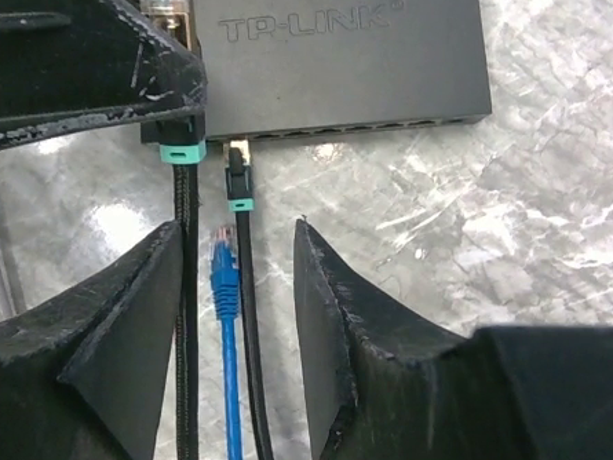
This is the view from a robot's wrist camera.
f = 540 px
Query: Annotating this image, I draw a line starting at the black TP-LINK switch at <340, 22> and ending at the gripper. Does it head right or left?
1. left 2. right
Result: 1
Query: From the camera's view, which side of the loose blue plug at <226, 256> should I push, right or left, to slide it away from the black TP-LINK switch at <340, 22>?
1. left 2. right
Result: 2
